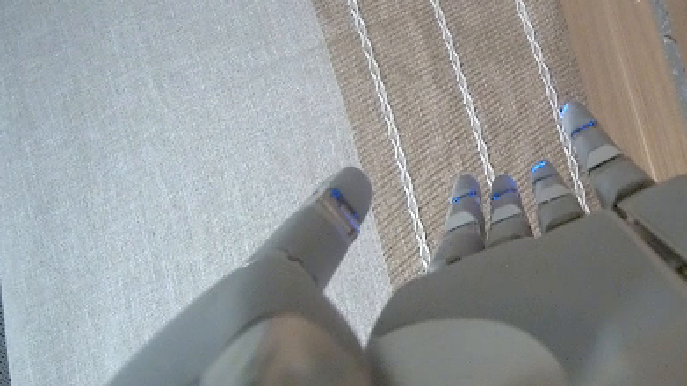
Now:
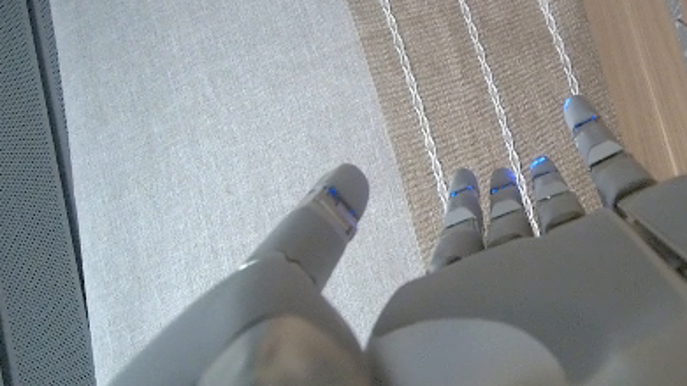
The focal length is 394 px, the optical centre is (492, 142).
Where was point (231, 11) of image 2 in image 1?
[181, 7]
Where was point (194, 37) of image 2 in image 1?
[138, 34]
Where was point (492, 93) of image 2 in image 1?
[467, 103]
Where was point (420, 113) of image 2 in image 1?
[390, 122]
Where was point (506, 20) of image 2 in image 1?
[483, 26]
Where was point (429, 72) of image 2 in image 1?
[400, 79]
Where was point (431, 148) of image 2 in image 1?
[400, 159]
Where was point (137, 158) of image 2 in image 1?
[69, 168]
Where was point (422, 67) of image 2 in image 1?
[393, 74]
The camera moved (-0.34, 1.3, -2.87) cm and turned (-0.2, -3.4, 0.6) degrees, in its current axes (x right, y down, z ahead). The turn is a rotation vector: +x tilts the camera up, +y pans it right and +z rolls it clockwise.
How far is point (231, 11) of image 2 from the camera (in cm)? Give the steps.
Match in image 1: (181, 7)
Lens distortion: small, but non-square pixels can throw off triangulation
Estimated depth ~ 59.3 cm
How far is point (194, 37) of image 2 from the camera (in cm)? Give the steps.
Match in image 1: (138, 34)
Lens distortion: small, but non-square pixels can throw off triangulation
Estimated depth ~ 59.5 cm
